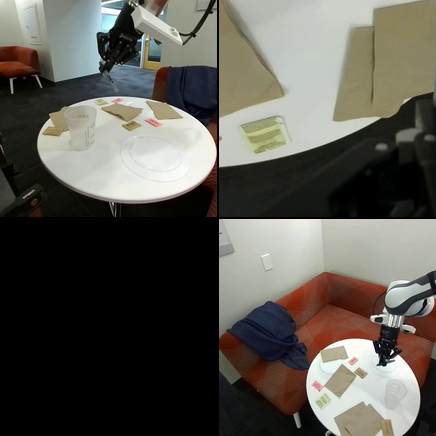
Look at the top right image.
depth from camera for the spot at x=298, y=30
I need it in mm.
It's roughly 370mm from the lens.
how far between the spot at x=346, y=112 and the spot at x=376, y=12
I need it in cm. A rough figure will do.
Approximately 17cm.
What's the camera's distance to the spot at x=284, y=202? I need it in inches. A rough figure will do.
Roughly 4in from the viewpoint.
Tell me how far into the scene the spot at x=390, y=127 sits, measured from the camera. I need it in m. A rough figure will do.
2.05m from the camera.
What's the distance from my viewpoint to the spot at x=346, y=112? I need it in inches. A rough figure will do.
Somewhere near 19in.
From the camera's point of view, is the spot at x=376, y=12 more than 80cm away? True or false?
false
